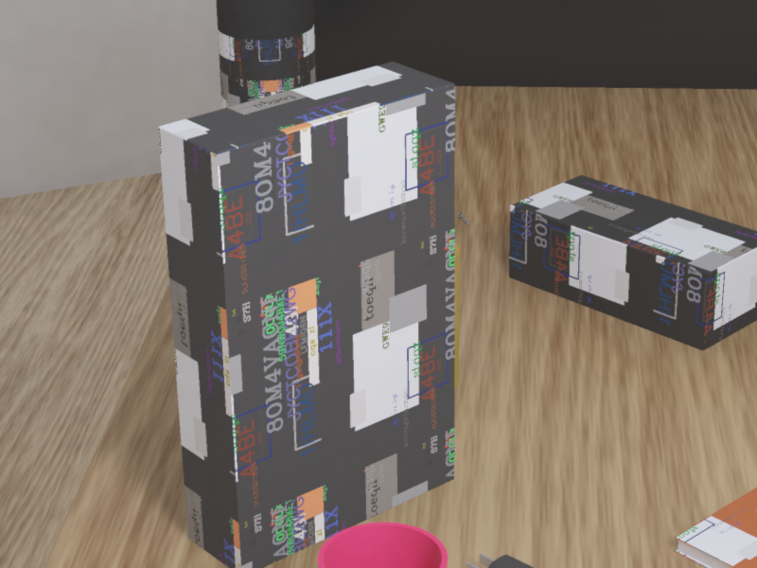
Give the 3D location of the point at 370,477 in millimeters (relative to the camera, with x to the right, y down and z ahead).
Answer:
(-5, 125, 1163)

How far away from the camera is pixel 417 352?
3.785 feet

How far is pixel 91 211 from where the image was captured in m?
3.785

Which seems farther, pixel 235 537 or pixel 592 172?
pixel 592 172

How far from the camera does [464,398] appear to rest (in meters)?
1.321

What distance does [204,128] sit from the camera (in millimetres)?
1033

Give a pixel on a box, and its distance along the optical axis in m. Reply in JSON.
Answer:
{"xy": [637, 259], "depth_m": 1.400}

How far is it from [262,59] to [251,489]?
610 millimetres

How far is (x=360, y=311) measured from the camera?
110.9 cm

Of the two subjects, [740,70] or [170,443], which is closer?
[170,443]

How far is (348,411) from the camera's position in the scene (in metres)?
1.130

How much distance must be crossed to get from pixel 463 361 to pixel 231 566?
1.046 feet

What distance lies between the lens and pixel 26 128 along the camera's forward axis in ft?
12.533

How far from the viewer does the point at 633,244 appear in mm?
1404

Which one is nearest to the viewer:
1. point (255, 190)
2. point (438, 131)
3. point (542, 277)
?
point (255, 190)

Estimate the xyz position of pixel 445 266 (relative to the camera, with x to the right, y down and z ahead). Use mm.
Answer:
(42, -11, 1144)

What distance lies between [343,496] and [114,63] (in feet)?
9.208

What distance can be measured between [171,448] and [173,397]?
0.246ft
